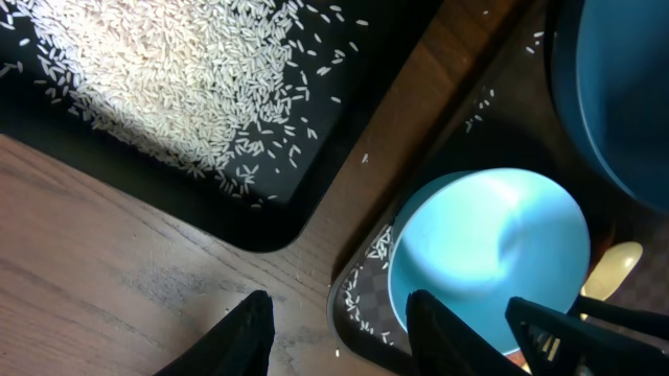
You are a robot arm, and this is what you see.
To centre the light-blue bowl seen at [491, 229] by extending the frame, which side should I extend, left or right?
right
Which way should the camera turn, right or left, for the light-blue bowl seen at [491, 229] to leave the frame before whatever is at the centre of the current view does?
left
